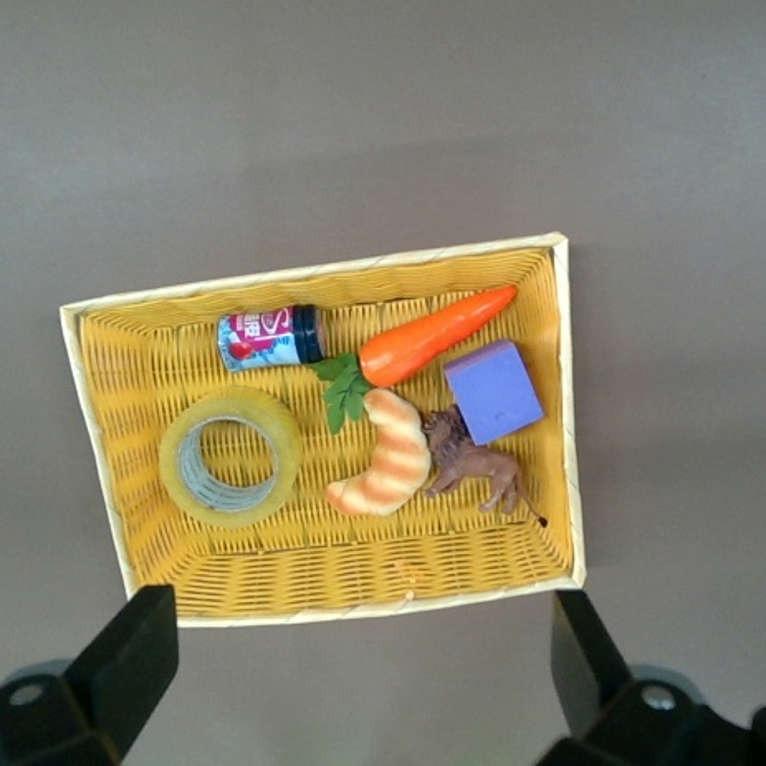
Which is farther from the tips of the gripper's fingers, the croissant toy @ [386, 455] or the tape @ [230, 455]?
The tape.

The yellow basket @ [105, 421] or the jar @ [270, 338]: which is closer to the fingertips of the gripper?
The jar.

